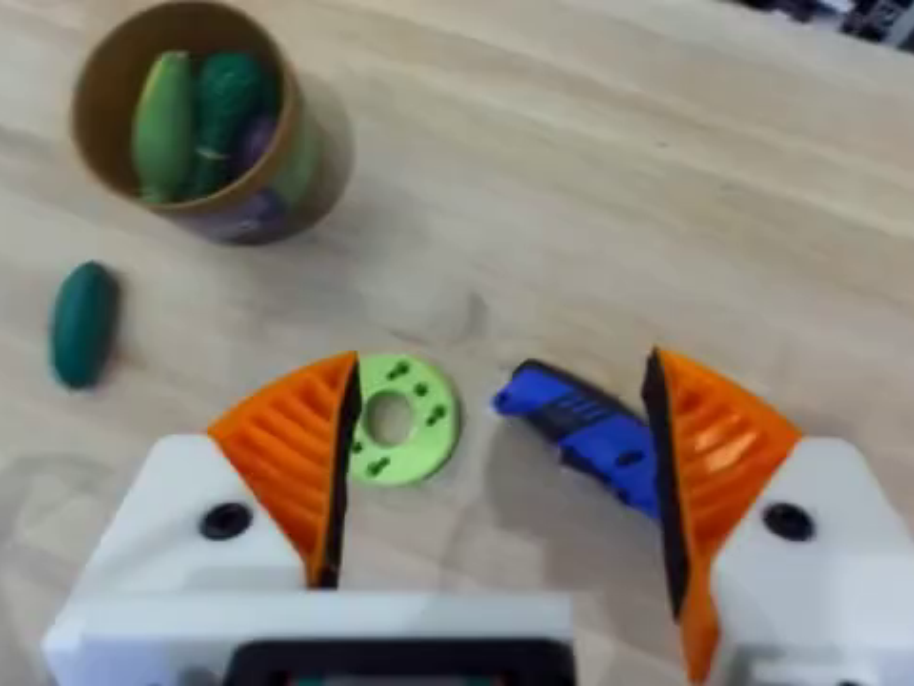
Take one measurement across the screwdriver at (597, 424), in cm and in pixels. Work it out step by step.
Actual span ≈ 5.2 cm
Edge pixels: (569, 466), (616, 398)
Span in the image = √((616 − 569)² + (466 − 398)²) = 83 px
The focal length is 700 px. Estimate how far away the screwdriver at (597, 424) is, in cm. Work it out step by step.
Distance from the camera = focal length × actual span / span in the image = 700 × 5.2 / 83 = 43.9 cm
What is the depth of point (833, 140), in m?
0.493
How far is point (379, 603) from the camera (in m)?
0.110
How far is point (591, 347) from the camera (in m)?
0.478
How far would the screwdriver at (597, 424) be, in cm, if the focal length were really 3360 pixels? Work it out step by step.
Distance from the camera = focal length × actual span / span in the image = 3360 × 5.2 / 83 = 210.5 cm
